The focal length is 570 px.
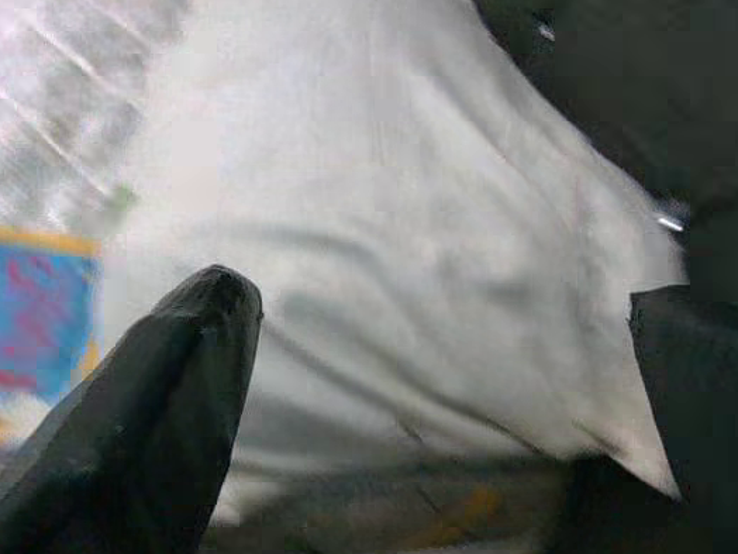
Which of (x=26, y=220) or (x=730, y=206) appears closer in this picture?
(x=730, y=206)

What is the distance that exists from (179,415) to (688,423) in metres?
0.071

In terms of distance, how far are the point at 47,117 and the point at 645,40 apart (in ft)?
1.569

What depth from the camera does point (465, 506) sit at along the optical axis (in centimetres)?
34.6

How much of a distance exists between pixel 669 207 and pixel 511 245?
135 mm

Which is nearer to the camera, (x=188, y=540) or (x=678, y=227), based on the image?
(x=188, y=540)

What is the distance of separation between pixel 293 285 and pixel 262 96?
0.411 feet

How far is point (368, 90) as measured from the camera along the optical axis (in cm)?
31.7

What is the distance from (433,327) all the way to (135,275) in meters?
0.141

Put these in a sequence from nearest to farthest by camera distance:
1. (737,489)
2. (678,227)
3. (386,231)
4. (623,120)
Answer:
(737,489), (386,231), (678,227), (623,120)

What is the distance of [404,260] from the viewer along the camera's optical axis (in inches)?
10.15

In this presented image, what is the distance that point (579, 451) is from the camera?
0.899 feet

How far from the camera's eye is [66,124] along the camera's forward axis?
1.641 ft

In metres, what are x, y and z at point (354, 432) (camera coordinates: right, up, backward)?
(-0.007, -0.074, -0.273)

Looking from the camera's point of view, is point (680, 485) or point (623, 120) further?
point (623, 120)

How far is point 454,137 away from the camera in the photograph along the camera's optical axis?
0.971 feet

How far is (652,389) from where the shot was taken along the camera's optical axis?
3.71 inches

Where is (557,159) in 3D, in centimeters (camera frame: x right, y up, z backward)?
(10.0, 6.2, -29.8)

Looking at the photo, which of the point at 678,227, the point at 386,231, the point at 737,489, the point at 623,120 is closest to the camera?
the point at 737,489

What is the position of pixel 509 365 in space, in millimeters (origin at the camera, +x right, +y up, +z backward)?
(65, -41, -260)

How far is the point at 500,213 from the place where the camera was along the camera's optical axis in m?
0.271

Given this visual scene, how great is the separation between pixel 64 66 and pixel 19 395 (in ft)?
1.213

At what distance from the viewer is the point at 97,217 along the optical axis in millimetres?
434
